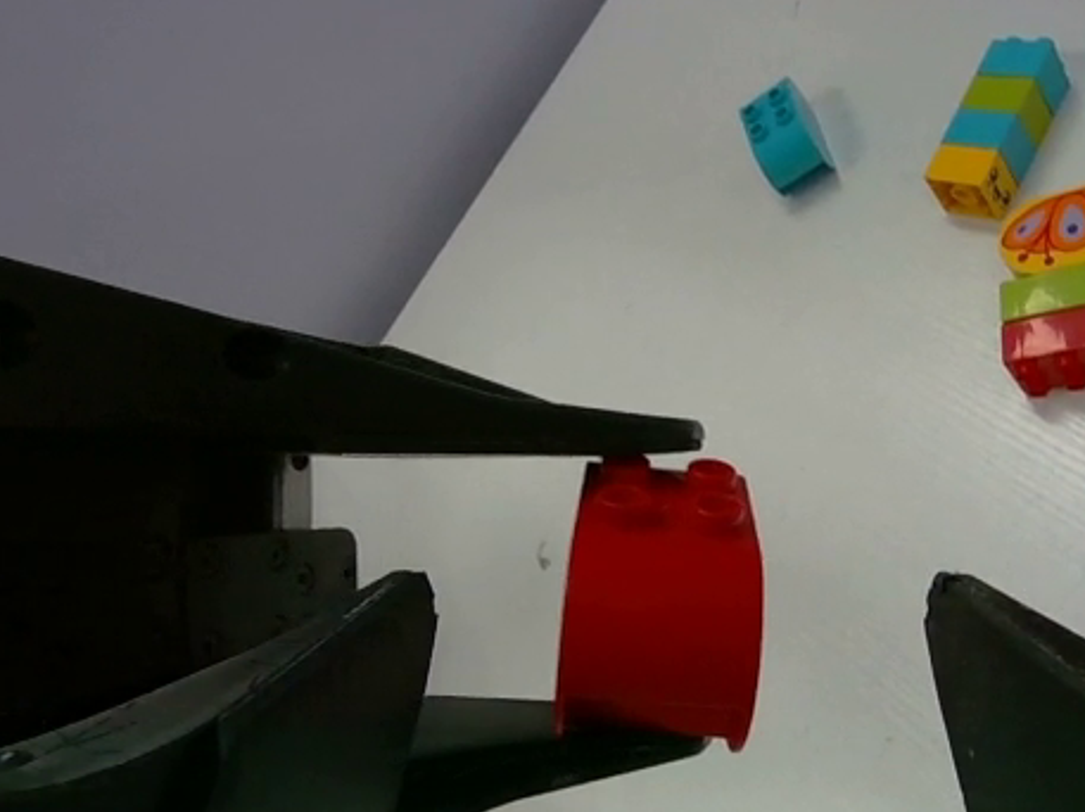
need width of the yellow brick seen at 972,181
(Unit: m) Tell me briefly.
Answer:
0.043 metres wide.
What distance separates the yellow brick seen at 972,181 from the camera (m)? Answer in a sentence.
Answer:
I'd say 0.425 metres.
